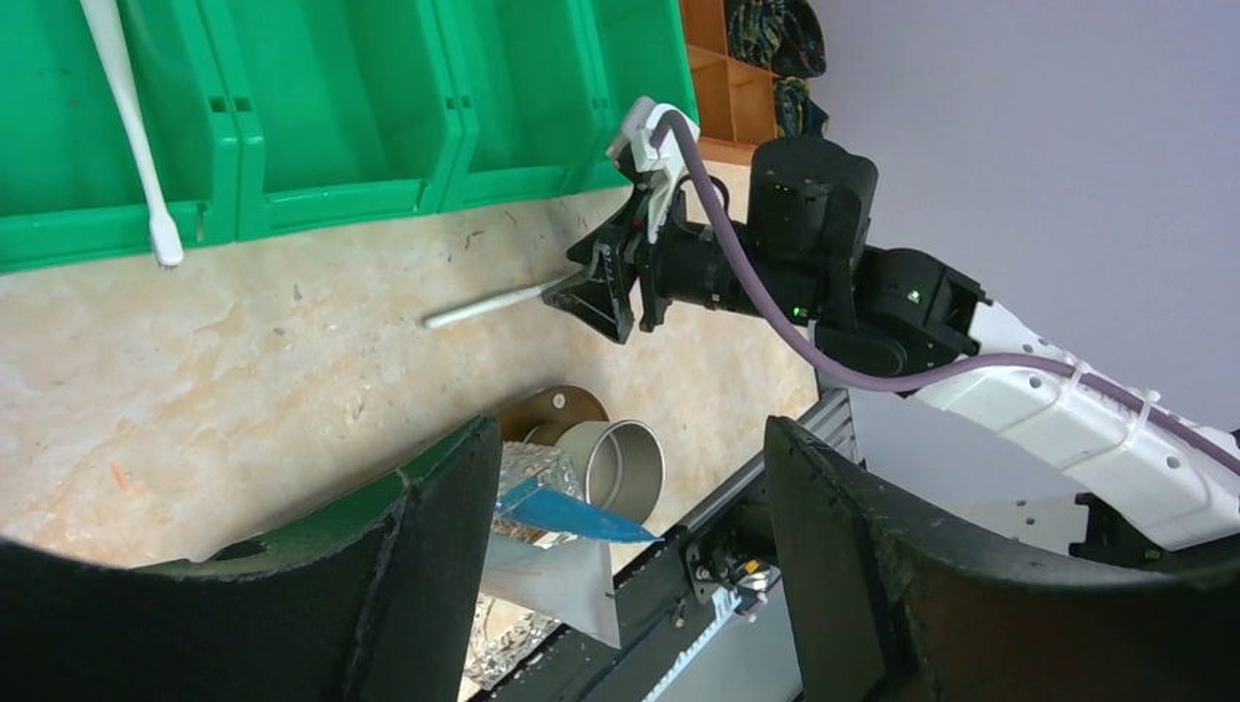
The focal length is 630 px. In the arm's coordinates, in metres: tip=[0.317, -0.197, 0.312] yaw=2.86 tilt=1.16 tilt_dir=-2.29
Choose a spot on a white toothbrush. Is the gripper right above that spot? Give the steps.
White toothbrush: pixel (161, 240)
Going straight down, the gripper lands at: (266, 422)
Offset right in the picture ≈ -0.064 m
Offset up in the picture ≈ 0.082 m
Picture right, in the arm's axes = (cos(yaw), sin(yaw)) = (cos(2.86), sin(2.86)) = (-0.961, 0.278)
Picture up, in the arm's axes = (-sin(yaw), cos(yaw)) = (-0.278, -0.961)
Move = offset right * picture right + offset up * picture up = -0.064 * (-0.961, 0.278) + 0.082 * (-0.278, -0.961) = (0.039, -0.097) m
Target = tip + move = (0.317, -0.197) + (0.039, -0.097) = (0.356, -0.294) m
Length of the move = sqrt(0.039^2 + (-0.097)^2) = 0.105 m
Lined up (within 0.02 m)? 0.105 >= 0.02, so no
